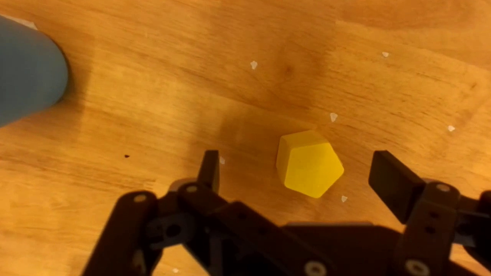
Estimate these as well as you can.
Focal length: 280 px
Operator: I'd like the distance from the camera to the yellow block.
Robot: It's about 0.191 metres away.
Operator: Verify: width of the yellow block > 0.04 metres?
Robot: Yes.
